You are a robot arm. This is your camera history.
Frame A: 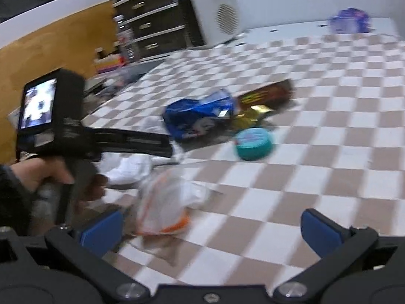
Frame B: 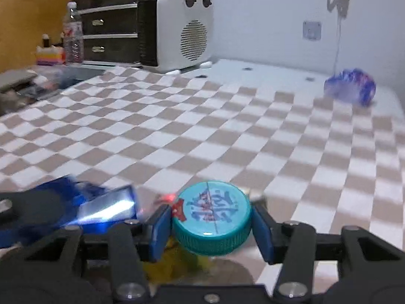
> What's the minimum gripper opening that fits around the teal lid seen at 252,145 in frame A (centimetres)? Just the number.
4.8
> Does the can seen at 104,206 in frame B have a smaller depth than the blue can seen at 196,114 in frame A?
Yes
